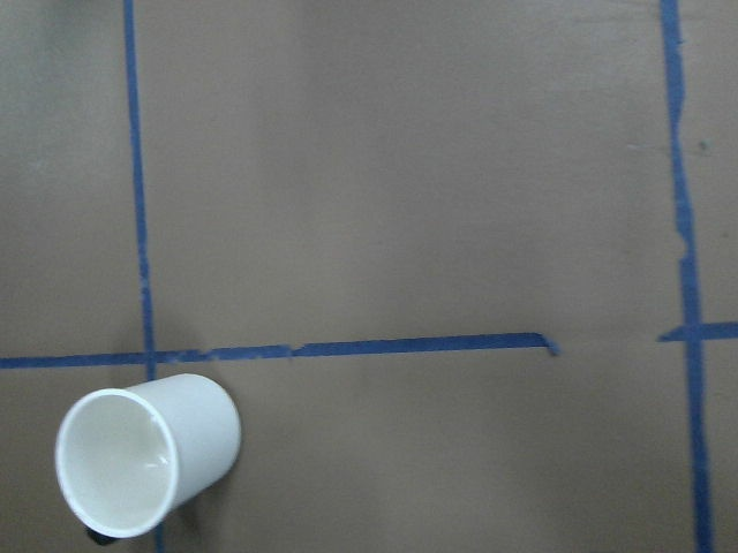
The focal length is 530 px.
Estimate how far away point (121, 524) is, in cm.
33.9
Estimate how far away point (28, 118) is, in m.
0.471
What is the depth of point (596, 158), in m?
0.339
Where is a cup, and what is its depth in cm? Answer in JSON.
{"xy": [140, 448], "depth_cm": 39.7}
